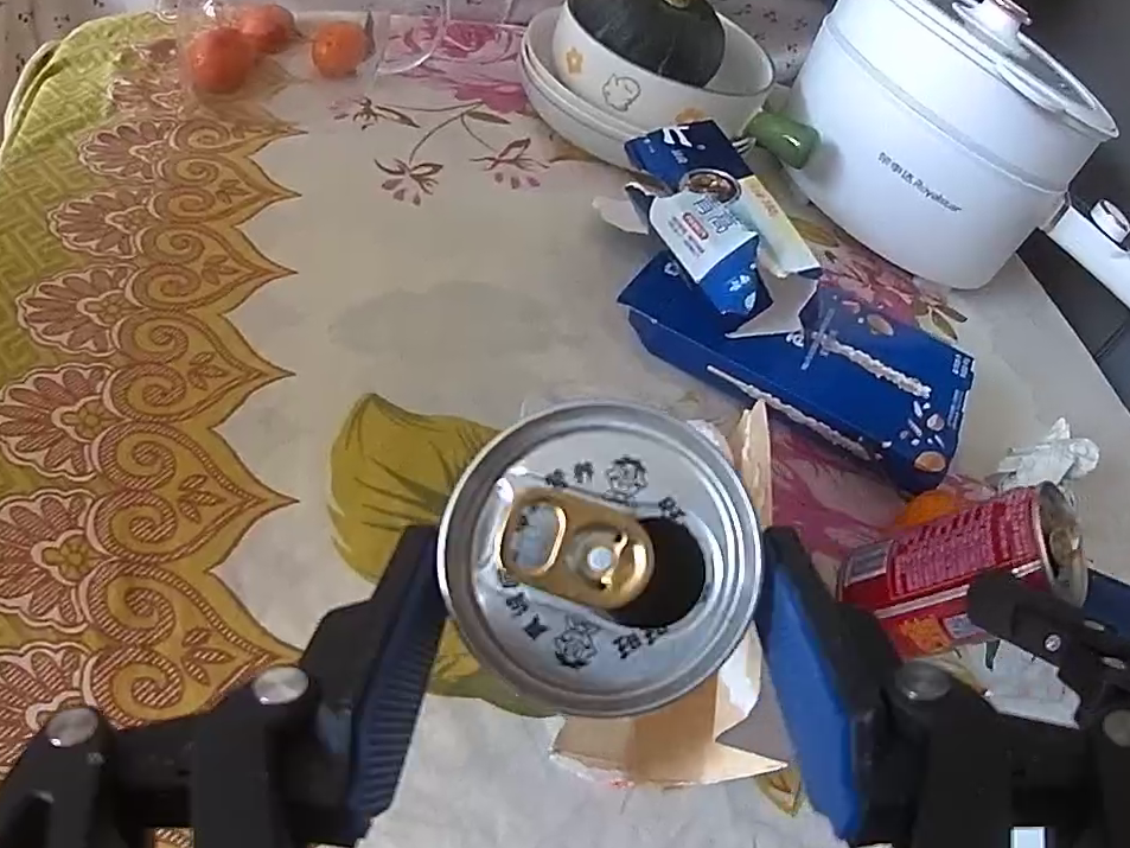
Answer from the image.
Prompt: Set the gripper width for the can @ 600,537: how wide is it, in mm? Leave out the unit.
Response: 47

Prompt: depth from camera for the white pot @ 956,131
Report lengths in mm. Leave out the unit.
Response: 398

Prompt: What's the depth of the can @ 600,537 in this frame, in mm? Leave out the unit.
Response: 101

